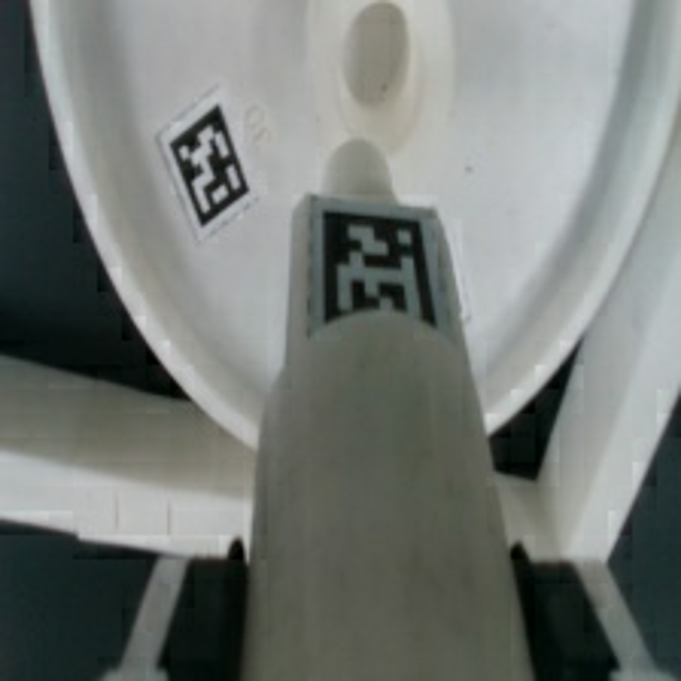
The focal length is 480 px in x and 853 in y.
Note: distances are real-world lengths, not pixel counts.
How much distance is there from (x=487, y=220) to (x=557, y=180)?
27mm

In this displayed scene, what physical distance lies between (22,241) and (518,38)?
18.5cm

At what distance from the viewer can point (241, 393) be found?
20.2cm

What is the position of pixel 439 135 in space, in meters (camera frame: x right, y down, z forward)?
(0.034, -0.041, 0.174)

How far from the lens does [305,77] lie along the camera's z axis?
166mm

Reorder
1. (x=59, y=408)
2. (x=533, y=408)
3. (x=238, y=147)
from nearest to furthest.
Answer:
1. (x=238, y=147)
2. (x=59, y=408)
3. (x=533, y=408)

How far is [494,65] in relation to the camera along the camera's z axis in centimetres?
16.8

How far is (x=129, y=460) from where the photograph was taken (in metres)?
0.19

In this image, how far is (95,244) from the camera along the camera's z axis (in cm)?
17.0

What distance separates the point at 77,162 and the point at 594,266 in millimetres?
191

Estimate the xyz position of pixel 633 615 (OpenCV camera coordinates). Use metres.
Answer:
(0.164, 0.090, 0.273)

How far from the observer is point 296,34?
16.1 cm

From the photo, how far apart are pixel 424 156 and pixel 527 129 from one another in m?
0.04

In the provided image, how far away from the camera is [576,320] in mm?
195

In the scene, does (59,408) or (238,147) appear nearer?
(238,147)

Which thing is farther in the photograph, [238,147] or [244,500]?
[244,500]

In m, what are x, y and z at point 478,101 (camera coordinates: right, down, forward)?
(0.048, -0.047, 0.172)

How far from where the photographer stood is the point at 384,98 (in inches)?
6.67

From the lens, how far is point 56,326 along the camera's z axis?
19.3cm

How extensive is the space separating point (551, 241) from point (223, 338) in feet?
0.44

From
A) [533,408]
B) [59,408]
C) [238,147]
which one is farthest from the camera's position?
[533,408]

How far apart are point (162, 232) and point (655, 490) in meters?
0.24

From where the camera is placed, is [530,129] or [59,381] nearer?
[530,129]
